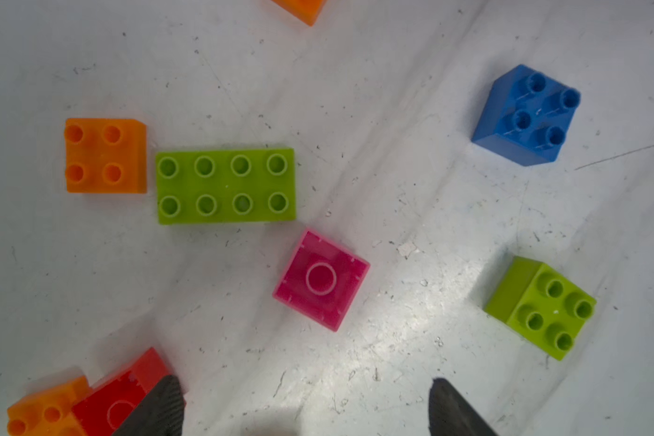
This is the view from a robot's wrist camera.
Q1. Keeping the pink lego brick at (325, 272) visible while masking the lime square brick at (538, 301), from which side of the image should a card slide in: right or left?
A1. right

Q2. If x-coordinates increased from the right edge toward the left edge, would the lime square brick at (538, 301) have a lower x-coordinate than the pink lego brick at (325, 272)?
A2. yes

